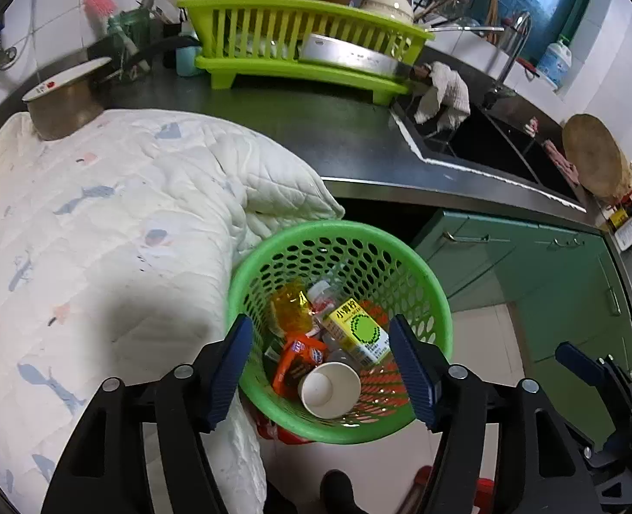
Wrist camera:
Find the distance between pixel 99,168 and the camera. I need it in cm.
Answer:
23.5 cm or so.
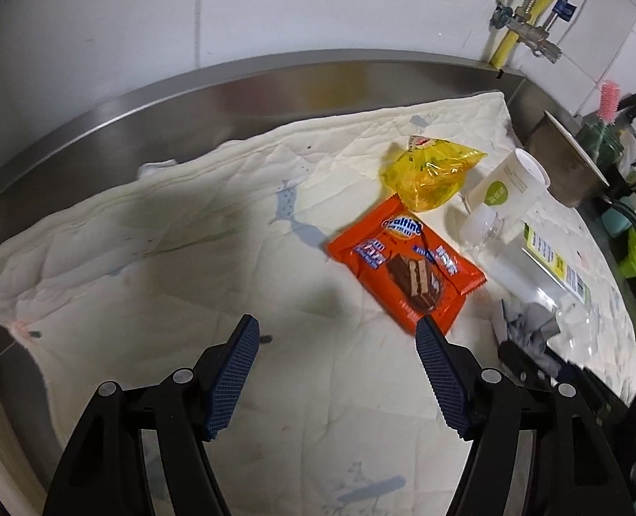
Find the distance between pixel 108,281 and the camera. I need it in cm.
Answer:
15.8 cm or so.
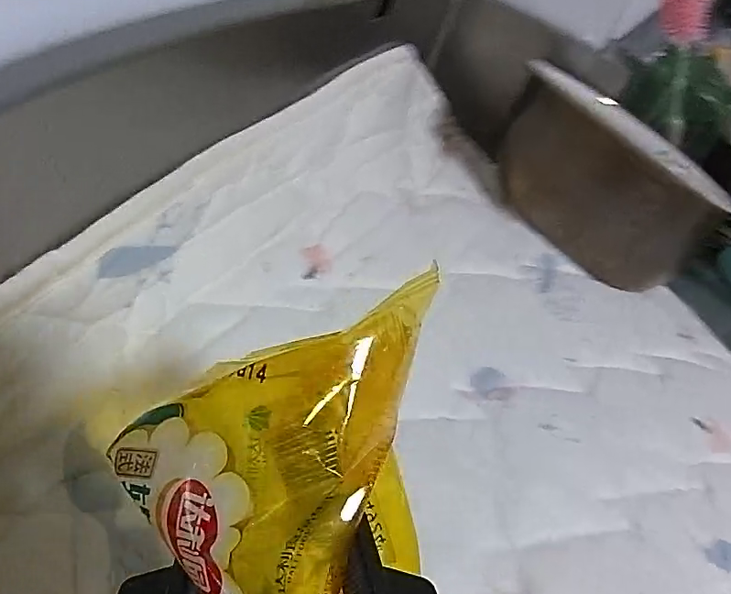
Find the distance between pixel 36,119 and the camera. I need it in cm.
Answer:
13.2 cm or so.
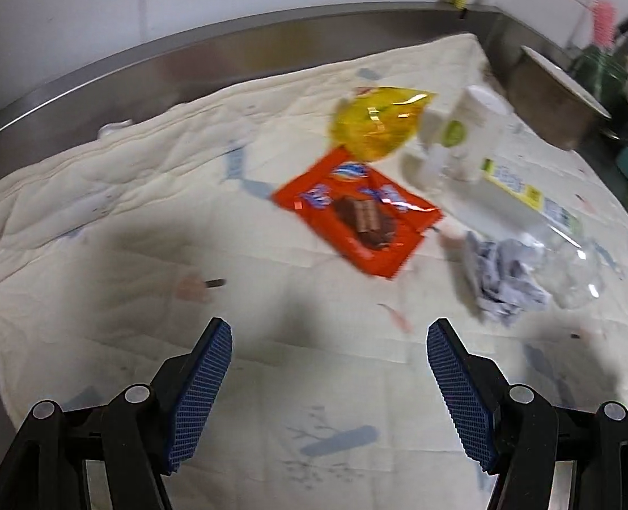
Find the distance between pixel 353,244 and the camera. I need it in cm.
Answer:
24.6 cm or so.
